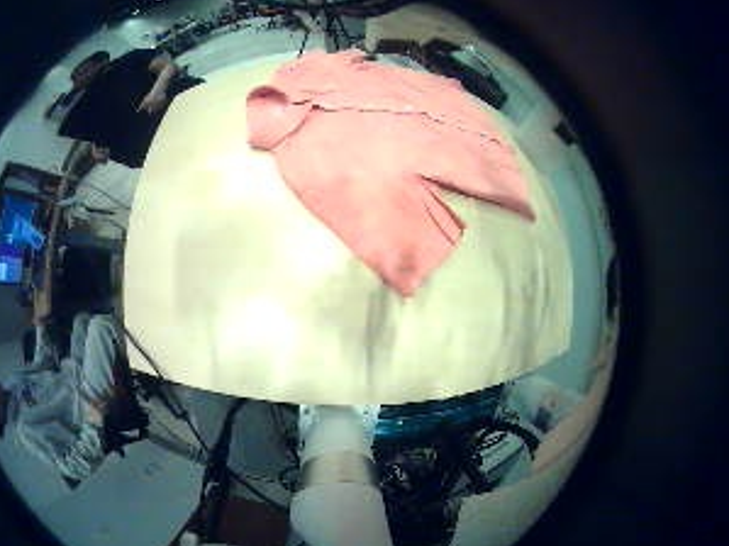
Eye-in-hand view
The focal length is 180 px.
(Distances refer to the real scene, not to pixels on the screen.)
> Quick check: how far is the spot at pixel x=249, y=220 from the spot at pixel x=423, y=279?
25.3 cm.
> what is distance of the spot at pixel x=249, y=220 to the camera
21.9 cm.
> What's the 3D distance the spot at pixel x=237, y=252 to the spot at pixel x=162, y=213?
19.1 cm.
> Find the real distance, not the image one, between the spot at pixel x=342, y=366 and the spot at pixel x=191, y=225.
31.8 cm.
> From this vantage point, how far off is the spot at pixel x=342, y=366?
22.7 cm.
